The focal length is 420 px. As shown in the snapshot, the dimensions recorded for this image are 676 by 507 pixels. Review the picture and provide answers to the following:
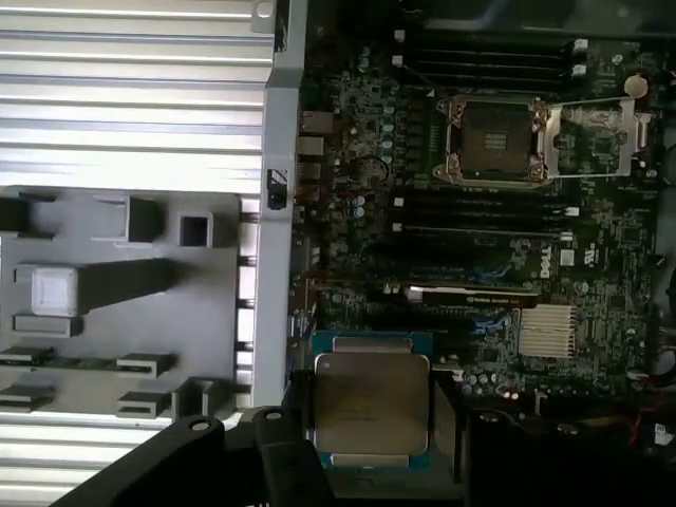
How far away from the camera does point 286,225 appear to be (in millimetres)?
208

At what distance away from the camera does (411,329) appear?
35.5 cm

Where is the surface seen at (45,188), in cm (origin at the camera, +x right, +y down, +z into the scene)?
(-26.9, -6.4, 37.9)

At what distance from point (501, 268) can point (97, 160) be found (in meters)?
0.38

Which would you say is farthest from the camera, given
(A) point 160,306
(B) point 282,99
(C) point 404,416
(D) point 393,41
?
(A) point 160,306

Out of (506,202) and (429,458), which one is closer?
(429,458)

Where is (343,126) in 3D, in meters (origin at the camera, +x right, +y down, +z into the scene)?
(0.004, -0.112, 0.354)

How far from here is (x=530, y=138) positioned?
35.1 centimetres

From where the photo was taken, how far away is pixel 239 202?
0.38 m

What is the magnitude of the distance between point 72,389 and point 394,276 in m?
0.31

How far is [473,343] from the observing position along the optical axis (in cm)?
36.1

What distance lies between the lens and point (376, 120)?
0.35 m

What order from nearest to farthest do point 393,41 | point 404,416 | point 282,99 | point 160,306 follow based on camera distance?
point 404,416
point 282,99
point 393,41
point 160,306

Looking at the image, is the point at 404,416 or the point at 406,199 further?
the point at 406,199

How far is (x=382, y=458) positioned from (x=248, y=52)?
35.5cm

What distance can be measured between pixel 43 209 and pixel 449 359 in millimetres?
389

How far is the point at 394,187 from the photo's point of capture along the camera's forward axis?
35.5 centimetres

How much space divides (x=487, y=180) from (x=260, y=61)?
8.93 inches

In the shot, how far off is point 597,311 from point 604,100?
0.18 m

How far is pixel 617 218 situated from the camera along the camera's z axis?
0.36 m

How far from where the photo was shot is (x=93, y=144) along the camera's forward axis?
0.38 m

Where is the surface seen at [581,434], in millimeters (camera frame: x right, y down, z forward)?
(61, 44, 104)
